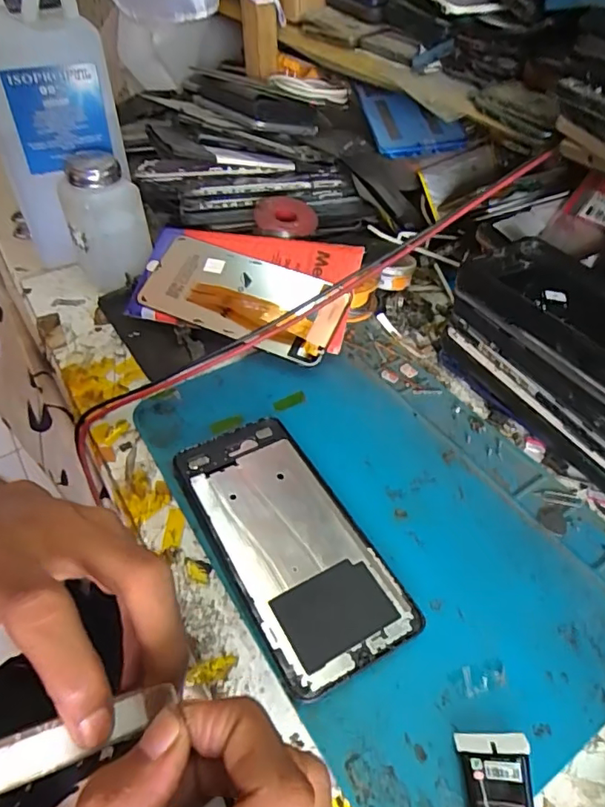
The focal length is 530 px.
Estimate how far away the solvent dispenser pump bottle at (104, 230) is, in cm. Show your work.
Endpoints: (78, 152), (120, 288)
Physical span ≈ 12.0 cm
Span in pixels = sqrt((120 - 78)^2 + (288 - 152)^2) = 142 px
Distance from the camera = focal length * physical span / span in pixels = 530 * 12.0 / 142 = 44.8 cm
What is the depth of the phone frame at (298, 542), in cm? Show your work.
Endpoints: (233, 431), (362, 668)
Physical span ≈ 14.9 cm
Span in pixels = sqrt((362 - 233)^2 + (668 - 431)^2) = 270 px
Distance from the camera = focal length * physical span / span in pixels = 530 * 14.9 / 270 = 29.2 cm
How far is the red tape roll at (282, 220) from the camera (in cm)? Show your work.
Endpoints: (253, 218), (318, 218)
Physical span ≈ 5.4 cm
Span in pixels = 318 - 253 = 65 px
Distance from the camera = focal length * physical span / span in pixels = 530 * 5.4 / 65 = 44.0 cm
